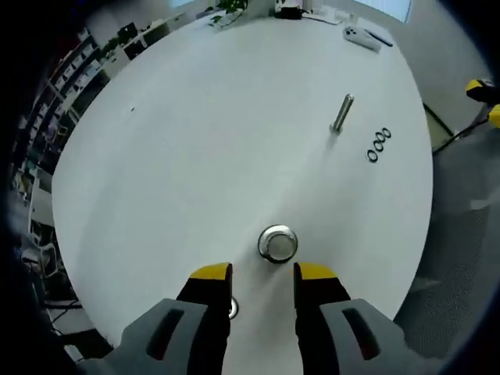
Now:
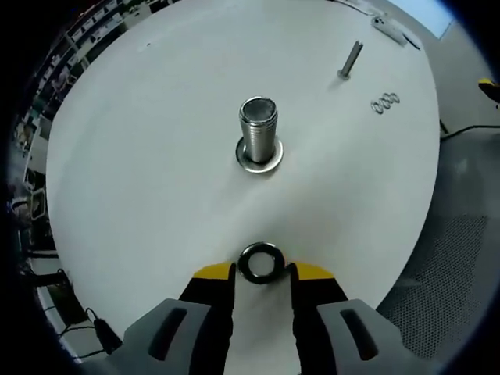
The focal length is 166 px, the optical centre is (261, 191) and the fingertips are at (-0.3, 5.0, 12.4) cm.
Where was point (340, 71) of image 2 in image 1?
[332, 126]
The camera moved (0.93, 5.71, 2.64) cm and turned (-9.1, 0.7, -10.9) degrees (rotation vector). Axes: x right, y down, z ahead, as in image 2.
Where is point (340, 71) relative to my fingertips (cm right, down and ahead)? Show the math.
Same point in image 1: (332, 126)
Lens distortion: too large to triangulate
Depth ≈ 15.5 cm
Right of the camera ≈ 10.2 cm
Down from the camera ≈ -15.5 cm
From the fingertips = (right, down, depth) − fingertips = (10.2, -15.5, 15.5) − (-0.3, 5.0, 12.4) = (10.5, -20.5, 3.1) cm
Between the fingers? no
